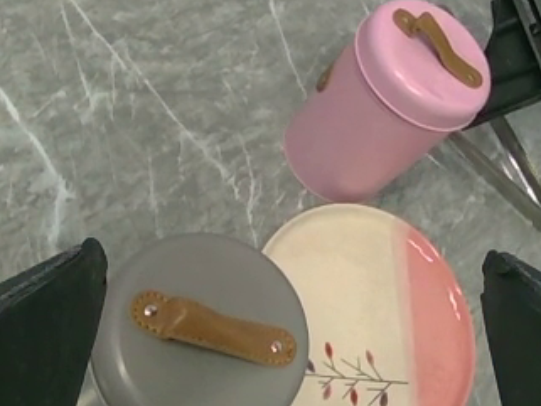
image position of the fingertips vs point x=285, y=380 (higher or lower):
higher
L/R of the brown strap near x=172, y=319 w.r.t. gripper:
left
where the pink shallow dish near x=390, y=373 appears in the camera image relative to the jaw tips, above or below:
below
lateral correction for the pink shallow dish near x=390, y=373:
right
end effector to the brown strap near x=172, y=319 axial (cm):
6.0
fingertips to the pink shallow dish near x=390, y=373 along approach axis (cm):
13.8
